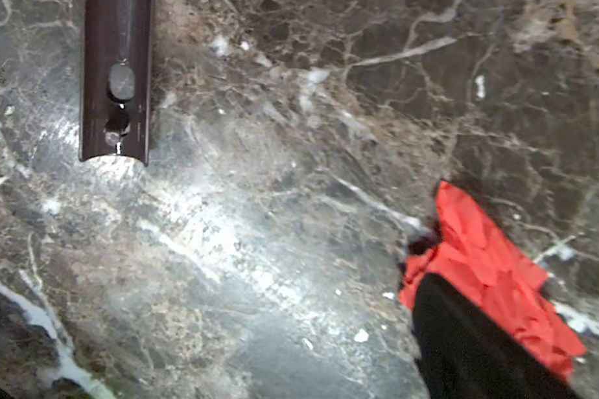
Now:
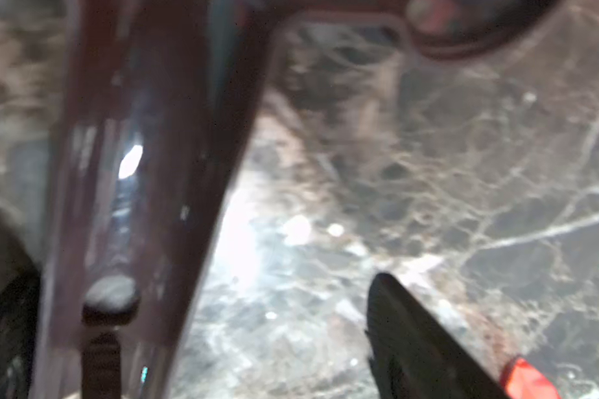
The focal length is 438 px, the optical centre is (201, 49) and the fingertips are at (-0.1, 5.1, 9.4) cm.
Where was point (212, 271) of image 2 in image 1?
[178, 73]
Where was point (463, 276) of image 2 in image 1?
[351, 89]
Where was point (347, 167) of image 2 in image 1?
[238, 2]
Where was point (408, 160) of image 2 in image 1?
out of view
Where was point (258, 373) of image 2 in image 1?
[225, 164]
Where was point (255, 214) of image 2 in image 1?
[194, 33]
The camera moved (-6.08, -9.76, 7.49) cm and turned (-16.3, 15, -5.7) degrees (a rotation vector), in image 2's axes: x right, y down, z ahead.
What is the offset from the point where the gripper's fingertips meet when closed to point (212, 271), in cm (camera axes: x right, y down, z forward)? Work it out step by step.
In image 1: (178, 73)
Lens distortion: small
With the camera's turn undone = (178, 73) rotated by (16.3, -15, 5.7) degrees = (60, -65)
Disparity in y = -65 − 271 = -336 px
Pixels from centre = -65 − 49 = -114 px
Depth = (focal length × move down − pixels from centre × move ahead) / disparity = (438 × (-9.76) − (-114) × 7.49) / (-336) = (-4274.88 − (-853.86)) / (-336) = -3421.02 / (-336) = 10.2 cm
Right of the camera ≈ 0.3 cm
Down from the camera ≈ 4.9 cm
Offset = (right, down, depth) − fingertips = (0.3, 4.9, 10.2) − (-0.1, 5.1, 9.4) = (0.4, -0.2, 0.8) cm
Would the fingertips close on that exact spot? maybe
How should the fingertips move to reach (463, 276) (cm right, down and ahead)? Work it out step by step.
In image 1: (351, 89)
Lens distortion: small
With the camera's turn undone = (351, 89) rotated by (16.3, -15, 5.7) degrees = (233, -27)
Disparity in y = -27 − 276 = -303 px
Pixels from centre = -27 − 49 = -76 px
Depth = (focal length × move down − pixels from centre × move ahead) / disparity = (438 × (-9.76) − (-76) × 7.49) / (-303) = (-4274.88 − (-569.24)) / (-303) = -3705.64 / (-303) = 12.2 cm
Right of the camera ≈ 7.4 cm
Down from the camera ≈ 5.9 cm
Offset = (right, down, depth) − fingertips = (7.4, 5.9, 12.2) − (-0.1, 5.1, 9.4) = (7.5, 0.8, 2.8) cm
Would the fingertips close on that exact spot? no
